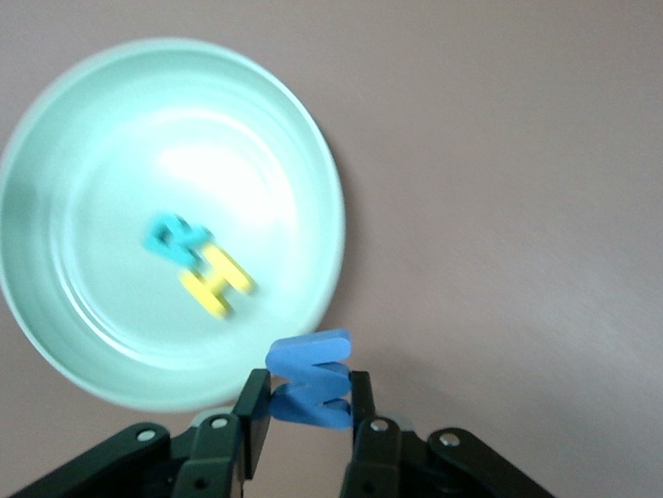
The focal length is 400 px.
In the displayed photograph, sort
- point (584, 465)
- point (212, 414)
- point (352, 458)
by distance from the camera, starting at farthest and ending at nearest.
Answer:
point (584, 465), point (212, 414), point (352, 458)

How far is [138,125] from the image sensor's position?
0.789ft

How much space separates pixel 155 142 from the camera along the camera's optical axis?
24.0 cm

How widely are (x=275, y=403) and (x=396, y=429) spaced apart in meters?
0.053

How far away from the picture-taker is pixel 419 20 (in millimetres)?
232

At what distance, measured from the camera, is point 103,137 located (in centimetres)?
24.1

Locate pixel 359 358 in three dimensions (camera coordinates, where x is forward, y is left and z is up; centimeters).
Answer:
(23.0, -1.4, -6.0)

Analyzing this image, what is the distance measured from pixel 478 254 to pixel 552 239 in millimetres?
42

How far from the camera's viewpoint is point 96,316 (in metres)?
0.239

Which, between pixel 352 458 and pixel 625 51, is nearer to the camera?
pixel 352 458

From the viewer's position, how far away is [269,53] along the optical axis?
24.0 cm

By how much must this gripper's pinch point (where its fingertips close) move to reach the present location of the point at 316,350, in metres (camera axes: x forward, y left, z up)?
(-0.019, -0.004, 0.027)

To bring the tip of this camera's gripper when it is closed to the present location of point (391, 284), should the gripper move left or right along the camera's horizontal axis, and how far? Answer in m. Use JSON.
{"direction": "right", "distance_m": 0.042}

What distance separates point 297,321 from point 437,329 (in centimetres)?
7.9

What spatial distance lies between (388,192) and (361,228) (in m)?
0.026

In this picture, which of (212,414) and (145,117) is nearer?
(212,414)

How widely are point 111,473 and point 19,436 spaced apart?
0.223 metres

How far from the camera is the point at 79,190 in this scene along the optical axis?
0.243 meters

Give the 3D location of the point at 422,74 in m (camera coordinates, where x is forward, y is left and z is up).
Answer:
(0.231, -0.051, 0.104)

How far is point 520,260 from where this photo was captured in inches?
8.80

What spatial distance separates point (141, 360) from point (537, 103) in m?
0.271

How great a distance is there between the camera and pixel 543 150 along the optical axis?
224 millimetres

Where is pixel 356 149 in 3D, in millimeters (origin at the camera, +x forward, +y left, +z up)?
(234, -13, 60)

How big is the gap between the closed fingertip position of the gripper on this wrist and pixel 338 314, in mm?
74

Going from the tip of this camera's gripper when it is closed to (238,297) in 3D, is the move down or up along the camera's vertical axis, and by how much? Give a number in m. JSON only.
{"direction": "up", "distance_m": 0.037}

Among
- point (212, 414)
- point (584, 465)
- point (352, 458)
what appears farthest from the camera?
point (584, 465)

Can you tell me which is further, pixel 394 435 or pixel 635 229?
pixel 635 229
